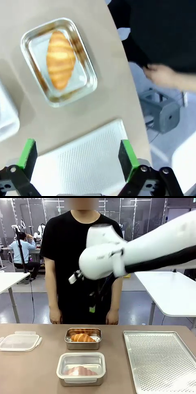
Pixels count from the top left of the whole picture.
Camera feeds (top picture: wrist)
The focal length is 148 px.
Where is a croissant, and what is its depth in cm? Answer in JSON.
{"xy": [60, 59], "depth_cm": 31.3}
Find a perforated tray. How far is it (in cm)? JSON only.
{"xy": [81, 163], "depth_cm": 45.3}
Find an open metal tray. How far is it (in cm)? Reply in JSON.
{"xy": [86, 81], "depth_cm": 38.5}
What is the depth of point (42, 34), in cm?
33.0
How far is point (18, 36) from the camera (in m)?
0.326
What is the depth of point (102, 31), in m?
0.365
